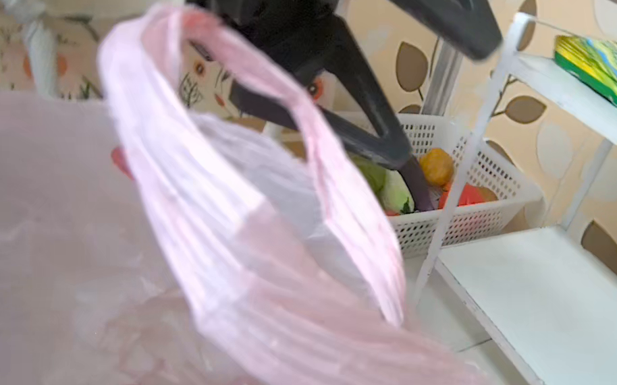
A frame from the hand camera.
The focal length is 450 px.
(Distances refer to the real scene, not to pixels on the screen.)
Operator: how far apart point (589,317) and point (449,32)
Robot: It's about 32.7 cm.
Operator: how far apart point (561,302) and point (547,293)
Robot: It's about 1.5 cm.
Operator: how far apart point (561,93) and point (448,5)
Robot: It's about 16.4 cm.
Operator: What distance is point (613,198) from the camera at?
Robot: Its depth is about 56.5 cm.
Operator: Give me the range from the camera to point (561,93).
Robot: 26.0 cm.
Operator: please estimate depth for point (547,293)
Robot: Roughly 36.8 cm.
